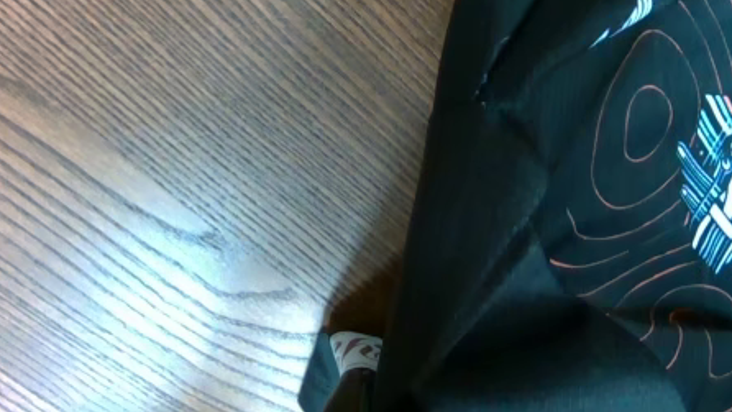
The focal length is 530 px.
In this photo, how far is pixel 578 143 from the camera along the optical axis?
0.650 ft

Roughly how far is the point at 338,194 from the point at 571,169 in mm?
90

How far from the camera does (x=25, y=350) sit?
23.5 centimetres

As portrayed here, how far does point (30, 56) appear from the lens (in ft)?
0.644

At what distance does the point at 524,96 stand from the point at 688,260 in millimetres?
97

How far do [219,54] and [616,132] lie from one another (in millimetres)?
148

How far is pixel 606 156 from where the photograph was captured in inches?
7.80

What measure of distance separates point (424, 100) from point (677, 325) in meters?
0.141

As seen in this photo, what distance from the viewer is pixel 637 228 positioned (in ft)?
0.676

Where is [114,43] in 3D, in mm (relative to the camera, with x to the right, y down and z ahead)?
(-91, -59, 194)

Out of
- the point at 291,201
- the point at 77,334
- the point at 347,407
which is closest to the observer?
the point at 347,407

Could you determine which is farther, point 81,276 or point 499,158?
point 81,276

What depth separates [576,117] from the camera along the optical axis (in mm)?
195

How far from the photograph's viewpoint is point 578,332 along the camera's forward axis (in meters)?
0.216

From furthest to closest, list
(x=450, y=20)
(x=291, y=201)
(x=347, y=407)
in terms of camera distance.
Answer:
(x=291, y=201)
(x=450, y=20)
(x=347, y=407)

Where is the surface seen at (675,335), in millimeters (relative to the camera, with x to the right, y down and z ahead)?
(129, 54, 217)

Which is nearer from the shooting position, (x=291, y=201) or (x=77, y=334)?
(x=291, y=201)

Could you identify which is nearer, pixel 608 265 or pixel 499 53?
pixel 499 53

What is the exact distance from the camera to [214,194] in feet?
0.690

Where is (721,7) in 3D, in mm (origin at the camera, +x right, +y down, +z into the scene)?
(125, -70, 183)

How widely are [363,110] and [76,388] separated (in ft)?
0.590

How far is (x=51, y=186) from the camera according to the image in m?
0.211

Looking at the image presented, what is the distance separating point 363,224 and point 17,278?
5.81 inches
